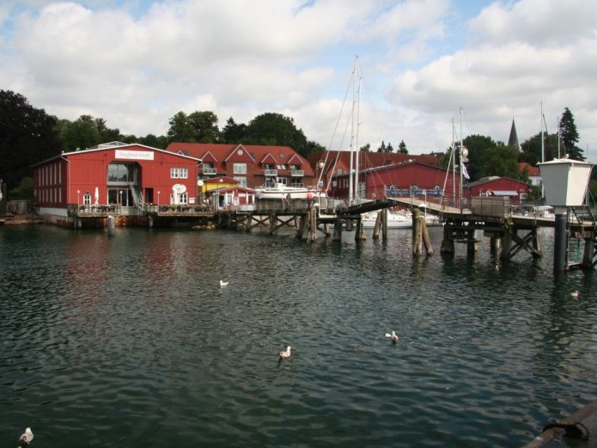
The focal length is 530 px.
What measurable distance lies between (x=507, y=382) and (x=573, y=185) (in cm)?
1633

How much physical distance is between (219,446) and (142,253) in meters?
29.8

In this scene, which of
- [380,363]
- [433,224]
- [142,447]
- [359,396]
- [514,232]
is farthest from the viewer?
[433,224]

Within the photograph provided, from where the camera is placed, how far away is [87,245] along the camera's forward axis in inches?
1693

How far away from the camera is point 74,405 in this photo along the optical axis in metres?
11.6

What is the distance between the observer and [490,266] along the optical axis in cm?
3253

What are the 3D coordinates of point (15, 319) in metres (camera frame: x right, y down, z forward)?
(-10.00, 3.37, 18.61)

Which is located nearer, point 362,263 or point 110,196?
point 362,263

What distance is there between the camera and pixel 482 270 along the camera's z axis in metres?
30.8

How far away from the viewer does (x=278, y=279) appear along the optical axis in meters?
27.6

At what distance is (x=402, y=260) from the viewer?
116ft

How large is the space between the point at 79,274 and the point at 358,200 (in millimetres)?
27248

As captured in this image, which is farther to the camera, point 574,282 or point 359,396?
point 574,282

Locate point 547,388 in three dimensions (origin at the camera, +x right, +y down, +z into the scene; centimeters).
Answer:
(597, 393, 1271)

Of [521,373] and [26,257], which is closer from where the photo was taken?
[521,373]

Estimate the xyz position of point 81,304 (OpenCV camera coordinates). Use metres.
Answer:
(-8.71, 3.24, 21.10)

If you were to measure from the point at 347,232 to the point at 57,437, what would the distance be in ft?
176

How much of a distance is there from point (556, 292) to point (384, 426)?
16610 mm

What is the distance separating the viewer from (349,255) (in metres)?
38.6

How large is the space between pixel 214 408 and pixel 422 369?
564cm

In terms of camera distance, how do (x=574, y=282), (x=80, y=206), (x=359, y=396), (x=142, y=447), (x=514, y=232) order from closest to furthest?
1. (x=142, y=447)
2. (x=359, y=396)
3. (x=574, y=282)
4. (x=514, y=232)
5. (x=80, y=206)

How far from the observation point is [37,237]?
4901cm

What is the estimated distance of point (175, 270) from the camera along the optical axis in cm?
3018
